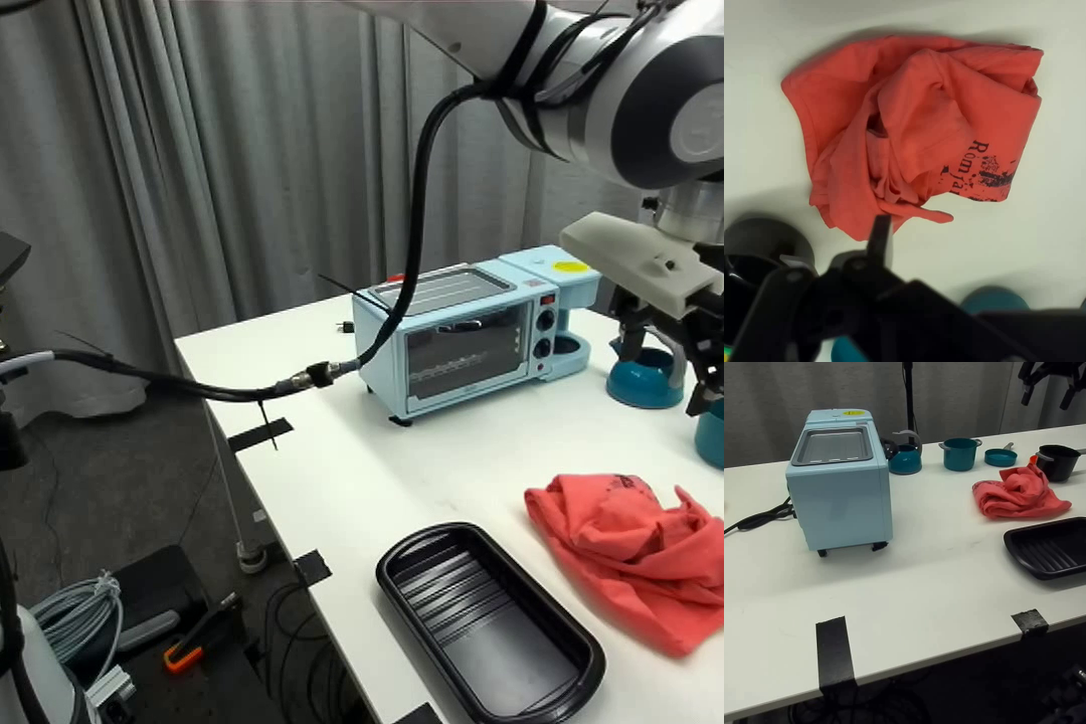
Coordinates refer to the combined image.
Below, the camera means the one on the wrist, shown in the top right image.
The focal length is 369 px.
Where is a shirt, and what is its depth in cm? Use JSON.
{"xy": [921, 115], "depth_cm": 32.3}
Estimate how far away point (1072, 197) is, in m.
0.45
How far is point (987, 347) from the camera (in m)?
0.07
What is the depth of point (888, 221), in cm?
14.4
